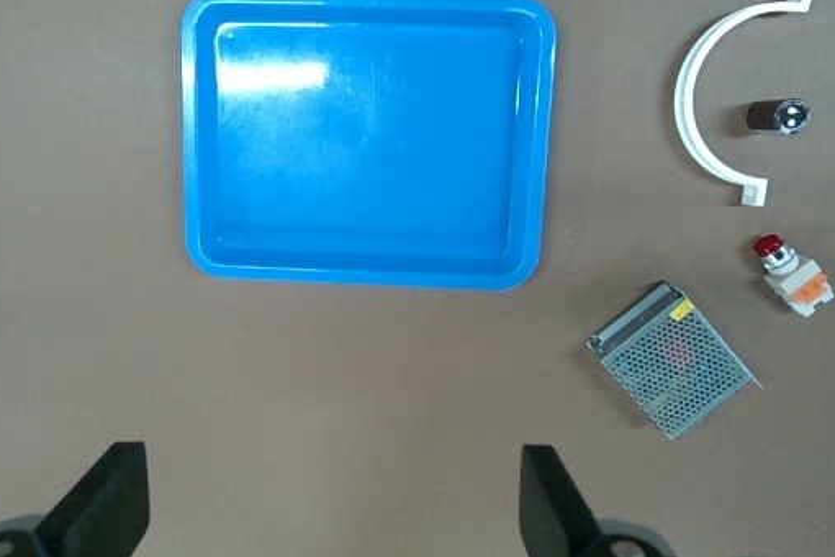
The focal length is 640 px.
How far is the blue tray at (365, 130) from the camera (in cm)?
58.4
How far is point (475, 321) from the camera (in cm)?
63.7
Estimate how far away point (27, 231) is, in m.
0.639
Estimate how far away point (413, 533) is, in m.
0.686
